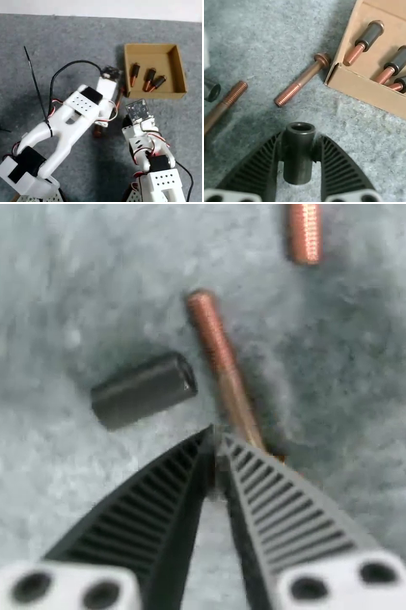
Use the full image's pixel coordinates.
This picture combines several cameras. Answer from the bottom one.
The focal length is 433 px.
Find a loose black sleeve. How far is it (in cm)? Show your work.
Position in the image: (142, 391)
Opposite edges: (94, 410), (192, 369)
Size in pixels = √((192 - 94)² + (410 - 369)²) = 106 px
Real size ≈ 3.7 cm
Distance from the camera = focal length · real size / size in pixels = 433 · 3.7 / 106 = 15.1 cm
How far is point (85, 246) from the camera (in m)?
0.15
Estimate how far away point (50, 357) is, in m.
0.16
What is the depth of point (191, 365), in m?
0.16
